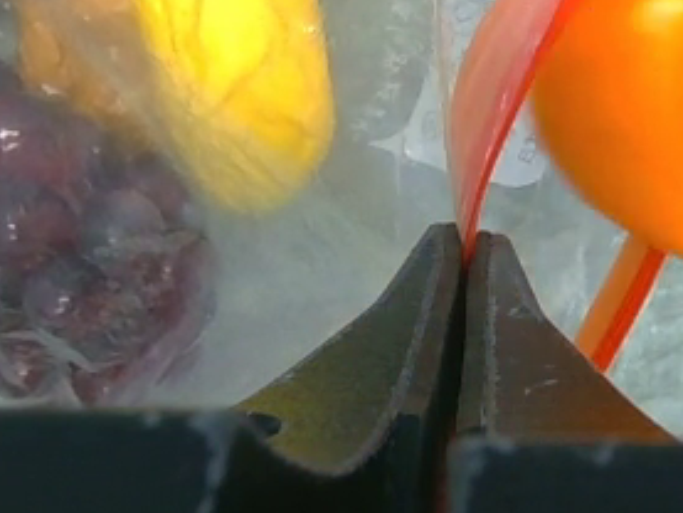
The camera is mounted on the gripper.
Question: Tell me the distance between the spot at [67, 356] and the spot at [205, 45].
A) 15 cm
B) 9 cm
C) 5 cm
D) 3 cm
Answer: B)

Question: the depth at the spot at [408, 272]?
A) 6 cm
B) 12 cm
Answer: B)

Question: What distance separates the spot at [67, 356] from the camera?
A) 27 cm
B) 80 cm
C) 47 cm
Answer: A)

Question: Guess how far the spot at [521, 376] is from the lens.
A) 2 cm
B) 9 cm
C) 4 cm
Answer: B)

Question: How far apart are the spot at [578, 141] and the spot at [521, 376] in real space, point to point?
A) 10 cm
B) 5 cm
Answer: A)

